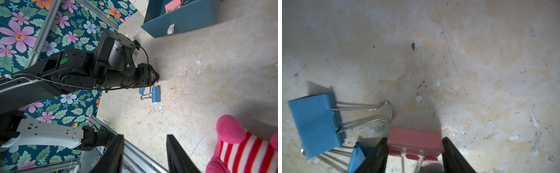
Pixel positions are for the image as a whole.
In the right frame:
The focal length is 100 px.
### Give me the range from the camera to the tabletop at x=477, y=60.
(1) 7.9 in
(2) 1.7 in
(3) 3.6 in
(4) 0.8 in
3

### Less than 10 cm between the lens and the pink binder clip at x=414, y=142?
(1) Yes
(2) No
1

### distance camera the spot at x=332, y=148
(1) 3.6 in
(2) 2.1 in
1

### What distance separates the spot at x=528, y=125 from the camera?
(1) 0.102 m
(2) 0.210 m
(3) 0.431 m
1

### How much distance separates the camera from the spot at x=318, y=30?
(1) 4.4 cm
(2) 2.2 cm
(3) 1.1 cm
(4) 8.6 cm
4

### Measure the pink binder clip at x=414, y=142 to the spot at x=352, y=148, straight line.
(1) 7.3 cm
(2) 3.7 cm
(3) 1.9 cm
1

